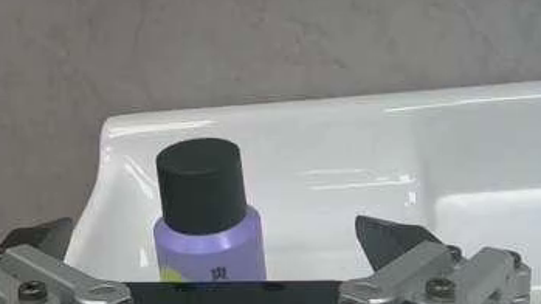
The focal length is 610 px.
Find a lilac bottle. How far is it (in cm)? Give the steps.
Location: (206, 234)
Edge pixels: (163, 215), (249, 207)
Apparent size = √((249 - 163)² + (215 - 207)²) = 86 px
Real size ≈ 3.4 cm
Distance = focal length × real size / apparent size = 610 × 3.4 / 86 = 24.1 cm
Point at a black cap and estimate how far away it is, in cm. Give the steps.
Location: (200, 172)
Edge pixels: (195, 140), (207, 232)
Apparent size = √((207 - 195)² + (232 - 140)²) = 93 px
Real size ≈ 3.8 cm
Distance = focal length × real size / apparent size = 610 × 3.8 / 93 = 24.9 cm
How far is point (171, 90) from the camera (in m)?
0.44
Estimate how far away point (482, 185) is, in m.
0.40
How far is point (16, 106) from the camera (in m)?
0.46
